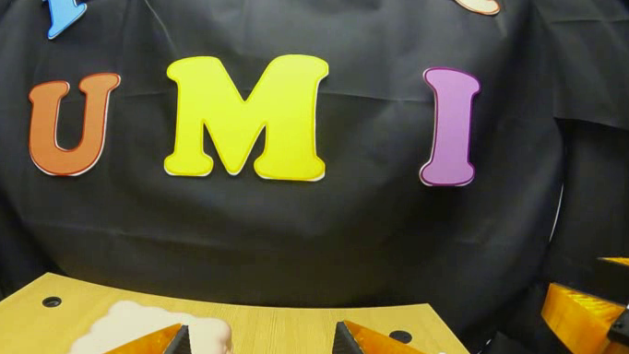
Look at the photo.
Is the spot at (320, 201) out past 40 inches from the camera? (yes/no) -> no
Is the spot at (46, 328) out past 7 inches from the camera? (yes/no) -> yes
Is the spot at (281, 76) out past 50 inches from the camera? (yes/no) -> no
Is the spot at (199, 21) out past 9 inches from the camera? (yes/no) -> yes
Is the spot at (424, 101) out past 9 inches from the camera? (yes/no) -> yes
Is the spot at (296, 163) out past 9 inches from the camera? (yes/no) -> yes
